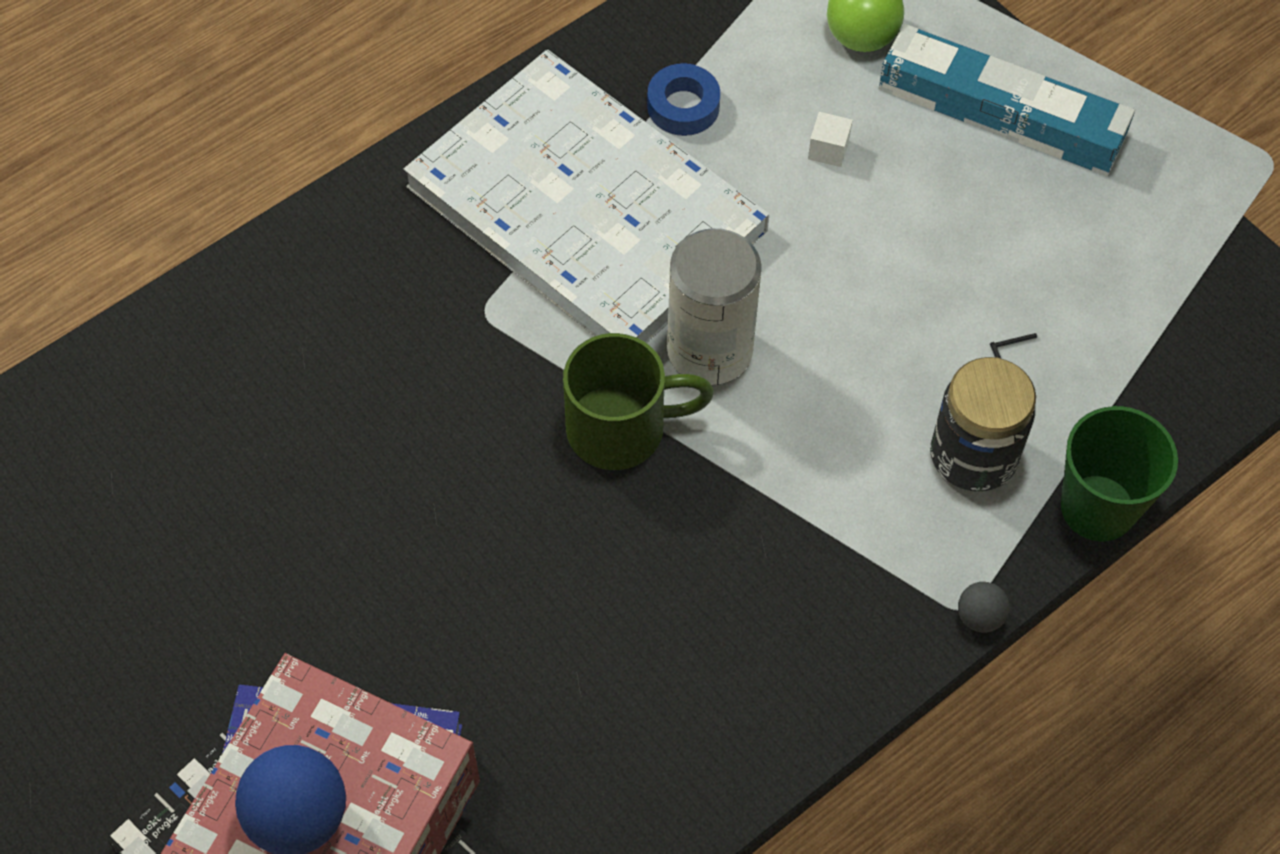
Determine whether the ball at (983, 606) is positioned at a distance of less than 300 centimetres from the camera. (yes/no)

yes

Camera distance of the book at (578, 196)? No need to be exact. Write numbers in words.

one hundred sixty-two centimetres

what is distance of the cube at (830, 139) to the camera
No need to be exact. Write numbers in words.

one hundred sixty-four centimetres

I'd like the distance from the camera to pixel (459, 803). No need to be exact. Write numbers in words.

one hundred thirty-three centimetres

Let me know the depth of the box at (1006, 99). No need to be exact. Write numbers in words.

one hundred sixty-five centimetres

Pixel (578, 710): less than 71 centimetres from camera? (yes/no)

no

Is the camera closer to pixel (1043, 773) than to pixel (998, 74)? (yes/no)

no

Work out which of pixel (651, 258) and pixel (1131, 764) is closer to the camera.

pixel (651, 258)

